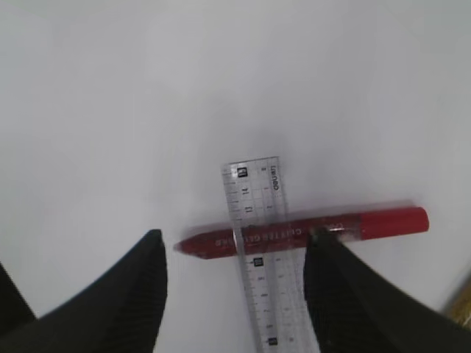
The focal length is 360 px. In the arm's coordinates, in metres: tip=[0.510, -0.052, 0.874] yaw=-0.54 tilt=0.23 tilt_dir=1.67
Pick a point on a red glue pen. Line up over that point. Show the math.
Red glue pen: at (302, 232)
Going straight down, the gripper lands at: (247, 185)
Offset right in the image ≈ 0.027 m
Offset up in the image ≈ -0.026 m
Image right, in the arm's axes = (cos(yaw), sin(yaw)) = (cos(-0.54), sin(-0.54)) = (0.858, -0.514)
Image up, in the arm's axes = (-sin(yaw), cos(yaw)) = (0.514, 0.858)
Move = offset right × image right + offset up × image up = 0.027 × (0.858, -0.514) + (-0.026) × (0.514, 0.858) = (0.010, -0.036) m
New position = tip + move = (0.510, -0.052) + (0.010, -0.036) = (0.520, -0.088) m
Length of the move = √(0.010² + (-0.036)²) = 0.037 m
Lined up already (within 0.02 m)? 0.037 ≥ 0.02, so no
